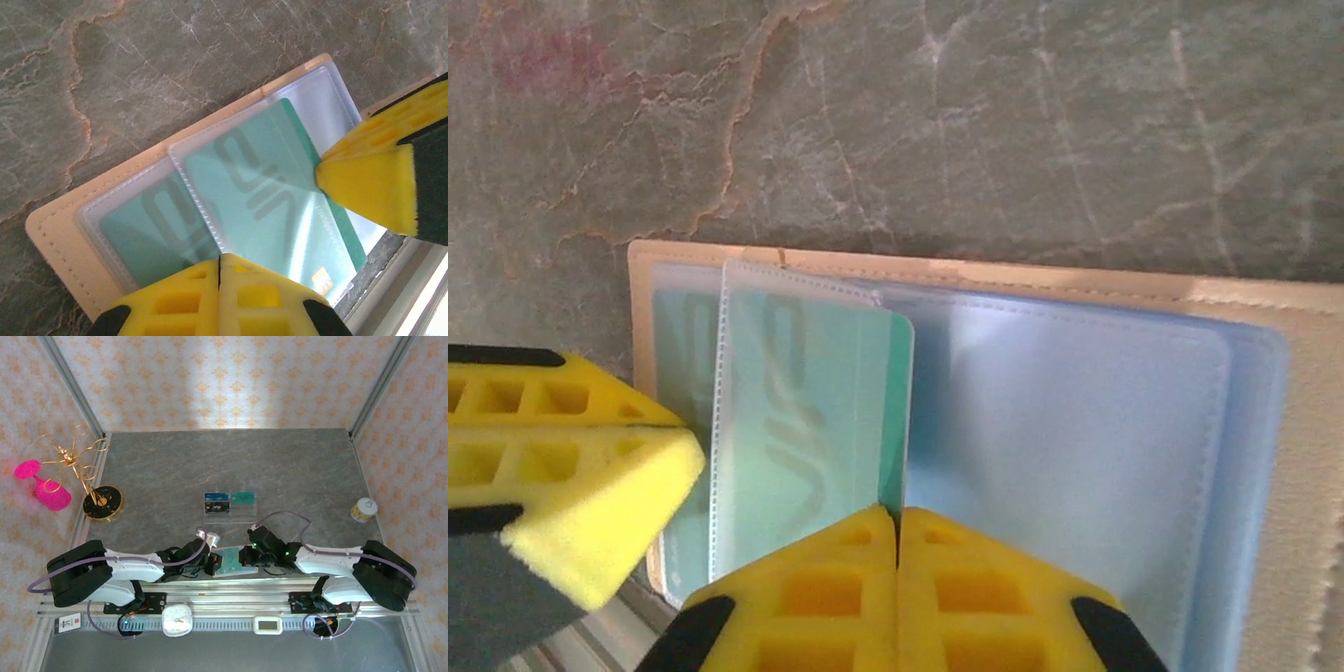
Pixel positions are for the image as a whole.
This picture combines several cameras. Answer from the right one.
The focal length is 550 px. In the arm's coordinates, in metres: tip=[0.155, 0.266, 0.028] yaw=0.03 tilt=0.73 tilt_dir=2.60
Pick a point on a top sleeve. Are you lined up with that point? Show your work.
Top sleeve: at (783, 421)
Going straight down, the gripper lands at: (939, 514)
Error right in the picture: about -0.035 m
Error up in the picture: about 0.014 m
Picture right, in the arm's axes = (cos(yaw), sin(yaw)) = (cos(0.03), sin(0.03)) = (1.000, 0.030)
Picture up, in the arm's axes = (-sin(yaw), cos(yaw)) = (-0.030, 1.000)
Move = error right * picture right + error up * picture up = -0.035 * (1.000, 0.030) + 0.014 * (-0.030, 1.000) = (-0.035, 0.013) m
New position = tip + move = (0.155, 0.266) + (-0.035, 0.013) = (0.120, 0.279) m
Distance to move = sqrt((-0.035)^2 + 0.013^2) = 0.037 m
Lined up (within 0.02 m)? 0.037 >= 0.02, so no
